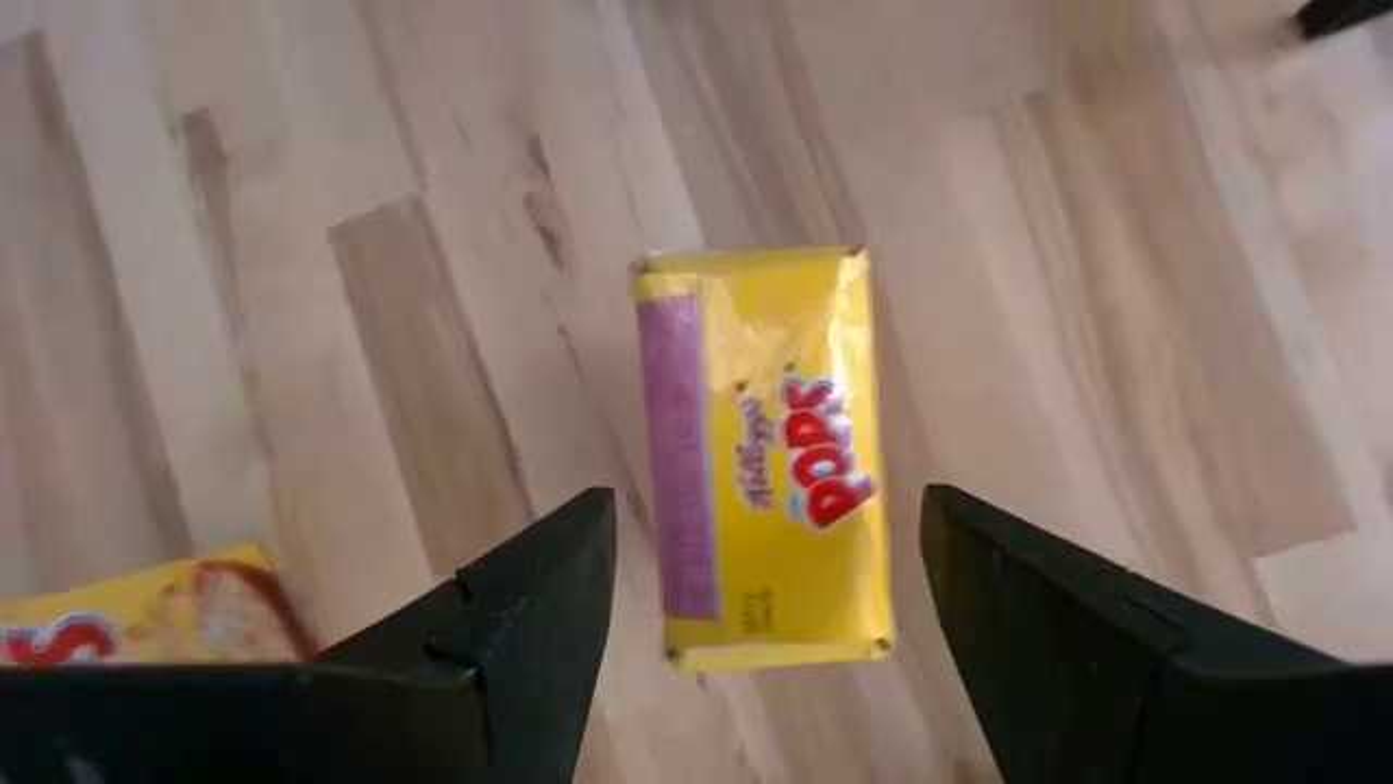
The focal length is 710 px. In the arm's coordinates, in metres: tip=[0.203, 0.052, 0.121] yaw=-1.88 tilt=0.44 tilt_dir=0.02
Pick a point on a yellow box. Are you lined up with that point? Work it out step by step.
Yellow box: at (756, 345)
Spot straight below the gripper: (779, 507)
Gap right in the picture ≈ -0.004 m
Gap up in the picture ≈ 0.027 m
Picture right, in the arm's axes = (cos(yaw), sin(yaw)) = (cos(-1.88), sin(-1.88)) = (-0.304, -0.953)
Picture up, in the arm's axes = (-sin(yaw), cos(yaw)) = (0.953, -0.304)
Move = gap right × picture right + gap up × picture up = -0.004 × (-0.304, -0.953) + 0.027 × (0.953, -0.304) = (0.027, -0.004) m
New position = tip + move = (0.203, 0.052) + (0.027, -0.004) = (0.230, 0.048) m
Length of the move = √(0.027² + (-0.004)²) = 0.027 m
Lined up (within 0.02 m)? 0.027 ≥ 0.02, so no
